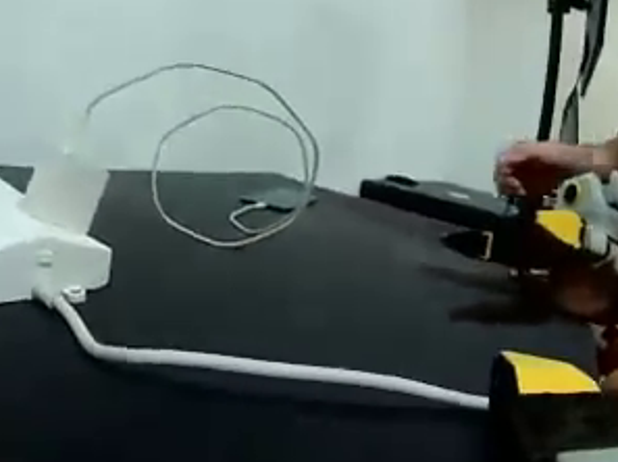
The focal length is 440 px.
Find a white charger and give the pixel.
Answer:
(67, 190)

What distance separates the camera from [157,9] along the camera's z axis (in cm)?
63.0

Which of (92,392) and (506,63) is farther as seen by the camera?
(506,63)

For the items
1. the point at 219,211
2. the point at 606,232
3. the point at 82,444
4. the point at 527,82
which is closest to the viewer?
the point at 82,444

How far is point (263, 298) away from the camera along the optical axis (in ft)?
0.987

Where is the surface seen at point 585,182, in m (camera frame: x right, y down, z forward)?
(0.286, -0.037, 0.384)

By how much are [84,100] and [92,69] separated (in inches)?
1.97

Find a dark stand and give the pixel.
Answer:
(556, 61)

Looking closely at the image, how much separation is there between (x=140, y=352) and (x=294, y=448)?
7.2cm

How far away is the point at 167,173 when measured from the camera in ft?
2.426

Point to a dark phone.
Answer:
[273,200]

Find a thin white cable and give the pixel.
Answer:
[232, 148]

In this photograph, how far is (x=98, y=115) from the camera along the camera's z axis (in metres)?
0.608

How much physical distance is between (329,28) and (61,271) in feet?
3.349

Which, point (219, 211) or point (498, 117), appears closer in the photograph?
point (219, 211)

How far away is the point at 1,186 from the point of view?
282 mm

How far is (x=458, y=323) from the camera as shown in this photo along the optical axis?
32.8 cm

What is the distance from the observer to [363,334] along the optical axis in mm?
279

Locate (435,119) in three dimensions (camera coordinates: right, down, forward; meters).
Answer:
(0.589, -0.484, 1.903)

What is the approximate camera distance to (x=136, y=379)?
0.170 metres

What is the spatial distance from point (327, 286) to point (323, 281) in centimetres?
1.1
